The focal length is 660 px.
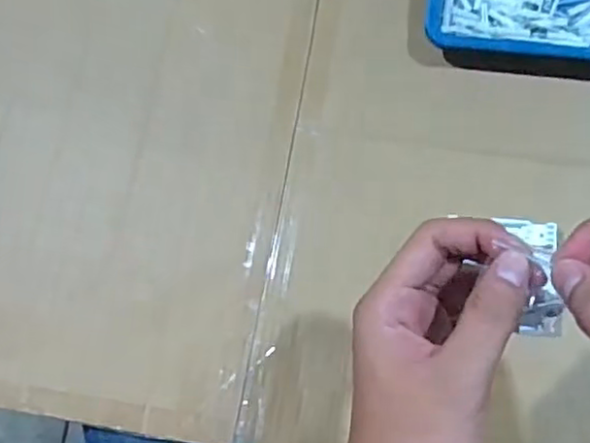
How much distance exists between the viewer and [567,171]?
20.97 inches

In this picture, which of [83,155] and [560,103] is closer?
[560,103]

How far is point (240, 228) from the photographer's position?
0.56 m

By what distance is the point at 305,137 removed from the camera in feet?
1.85

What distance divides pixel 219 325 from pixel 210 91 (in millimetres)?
207

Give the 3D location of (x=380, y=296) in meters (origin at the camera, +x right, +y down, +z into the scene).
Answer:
(0.039, 0.034, 0.298)

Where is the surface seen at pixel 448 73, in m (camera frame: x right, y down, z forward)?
(0.129, -0.124, 0.536)

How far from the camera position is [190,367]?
1.778 ft

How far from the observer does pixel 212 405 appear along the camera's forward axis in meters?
0.53

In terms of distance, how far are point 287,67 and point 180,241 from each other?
0.588 ft

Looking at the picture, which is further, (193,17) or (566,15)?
(193,17)

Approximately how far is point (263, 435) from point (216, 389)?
52 mm

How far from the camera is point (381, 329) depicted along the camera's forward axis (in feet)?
0.95

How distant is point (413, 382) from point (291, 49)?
0.39m

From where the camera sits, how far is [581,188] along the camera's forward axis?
0.53m

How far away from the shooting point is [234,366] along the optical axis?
536 millimetres

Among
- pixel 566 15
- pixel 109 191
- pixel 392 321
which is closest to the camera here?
pixel 392 321

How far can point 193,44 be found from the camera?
1.975 feet

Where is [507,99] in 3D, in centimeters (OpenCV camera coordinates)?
(17.7, -10.2, 53.1)

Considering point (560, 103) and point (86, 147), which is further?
point (86, 147)

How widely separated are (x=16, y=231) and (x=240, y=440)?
0.880 ft

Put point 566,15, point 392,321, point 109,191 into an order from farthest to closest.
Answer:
point 109,191, point 566,15, point 392,321

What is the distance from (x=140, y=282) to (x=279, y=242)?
12.4cm
